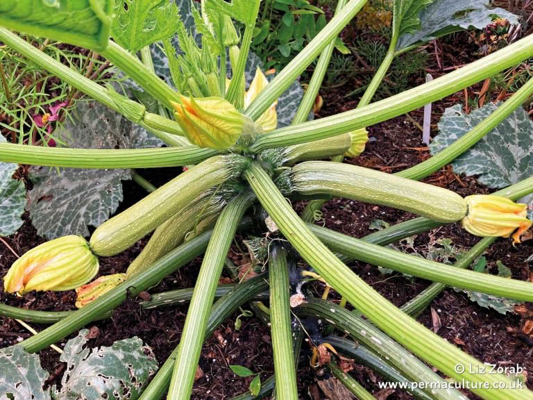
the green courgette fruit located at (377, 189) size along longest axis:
6.5 inches
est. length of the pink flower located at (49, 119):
2.1 inches
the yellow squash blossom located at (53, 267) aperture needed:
1.8 inches
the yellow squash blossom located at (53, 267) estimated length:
3.4 inches
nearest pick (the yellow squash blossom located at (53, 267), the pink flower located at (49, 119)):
the yellow squash blossom
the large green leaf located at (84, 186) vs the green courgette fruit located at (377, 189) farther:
the large green leaf
